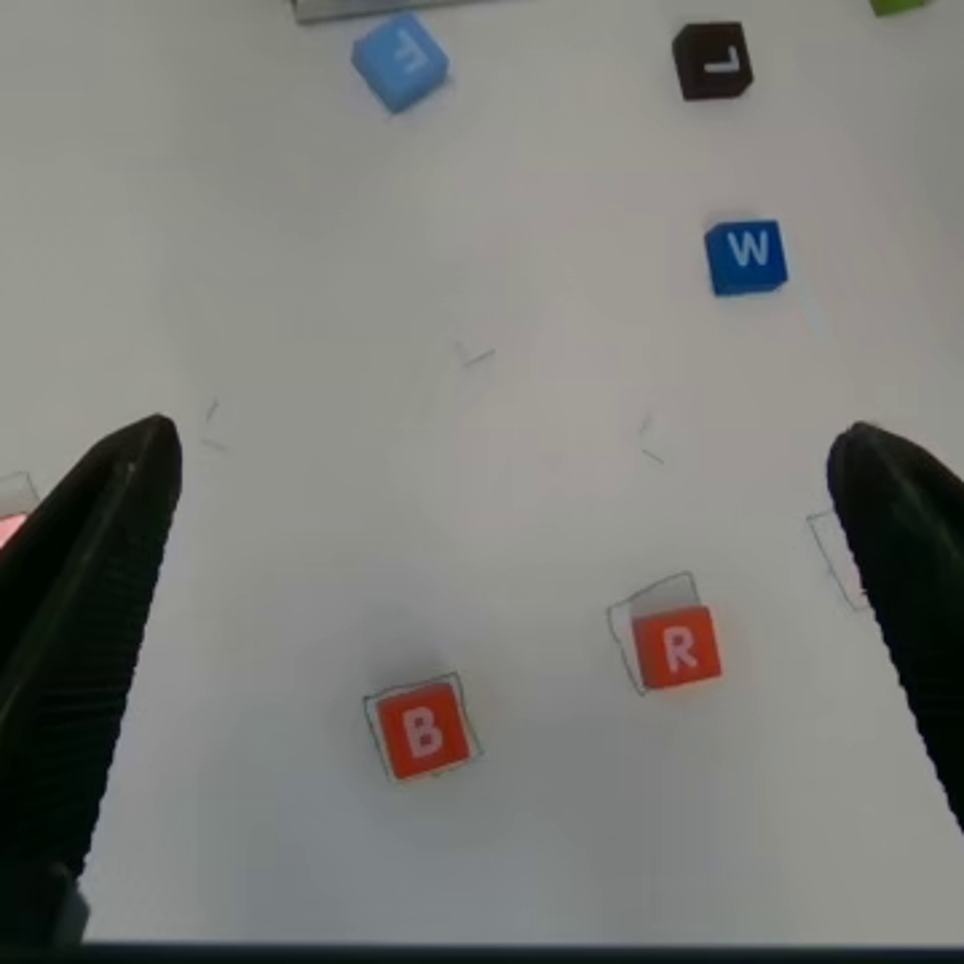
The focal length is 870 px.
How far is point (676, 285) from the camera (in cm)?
39.3
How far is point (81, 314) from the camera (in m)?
0.34
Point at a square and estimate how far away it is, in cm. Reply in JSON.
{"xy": [710, 54], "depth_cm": 39.2}
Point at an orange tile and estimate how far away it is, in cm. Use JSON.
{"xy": [676, 633], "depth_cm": 35.6}
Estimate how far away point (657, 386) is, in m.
0.39
